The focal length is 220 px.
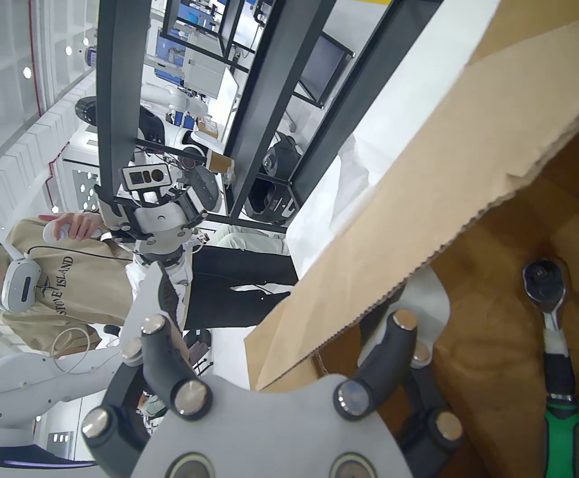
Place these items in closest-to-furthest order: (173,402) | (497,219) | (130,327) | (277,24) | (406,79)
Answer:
(173,402)
(130,327)
(497,219)
(406,79)
(277,24)

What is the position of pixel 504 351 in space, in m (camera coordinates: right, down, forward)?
(0.214, 0.108, 0.193)

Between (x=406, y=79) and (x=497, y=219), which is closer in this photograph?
(x=497, y=219)

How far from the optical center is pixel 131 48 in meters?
0.42

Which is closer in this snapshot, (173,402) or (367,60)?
(173,402)

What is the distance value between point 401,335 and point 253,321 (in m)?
0.88

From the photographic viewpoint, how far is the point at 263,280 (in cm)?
86.8

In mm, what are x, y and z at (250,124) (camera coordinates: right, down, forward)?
(-100, -347, 650)

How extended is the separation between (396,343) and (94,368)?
547 millimetres

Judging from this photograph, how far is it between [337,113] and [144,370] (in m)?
0.89

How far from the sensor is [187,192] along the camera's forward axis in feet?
0.93

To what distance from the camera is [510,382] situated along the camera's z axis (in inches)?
7.27

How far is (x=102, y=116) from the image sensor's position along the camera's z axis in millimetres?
410

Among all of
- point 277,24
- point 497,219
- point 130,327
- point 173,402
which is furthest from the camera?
point 277,24

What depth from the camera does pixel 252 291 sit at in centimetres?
89.7

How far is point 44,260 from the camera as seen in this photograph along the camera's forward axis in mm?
569

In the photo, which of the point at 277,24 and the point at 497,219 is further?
the point at 277,24

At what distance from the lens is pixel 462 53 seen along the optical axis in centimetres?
25.6

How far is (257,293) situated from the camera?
35.18 inches

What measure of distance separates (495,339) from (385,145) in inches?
11.81

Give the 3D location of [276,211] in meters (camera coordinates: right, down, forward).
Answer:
(-0.046, -0.168, 1.367)

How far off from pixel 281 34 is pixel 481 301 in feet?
2.23

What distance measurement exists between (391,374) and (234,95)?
5.623ft
